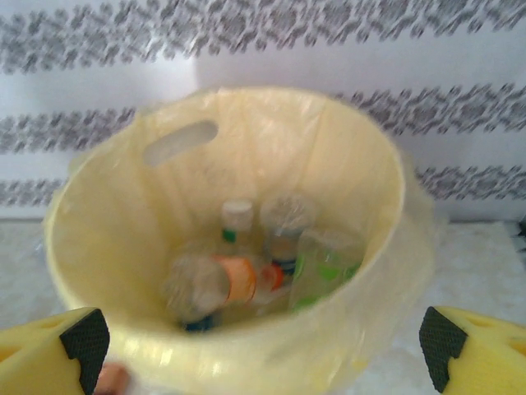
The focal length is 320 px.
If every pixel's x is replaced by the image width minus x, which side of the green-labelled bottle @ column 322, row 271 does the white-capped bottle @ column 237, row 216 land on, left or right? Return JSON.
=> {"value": "right"}
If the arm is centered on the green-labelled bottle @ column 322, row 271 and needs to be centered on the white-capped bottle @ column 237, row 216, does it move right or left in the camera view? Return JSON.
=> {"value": "left"}
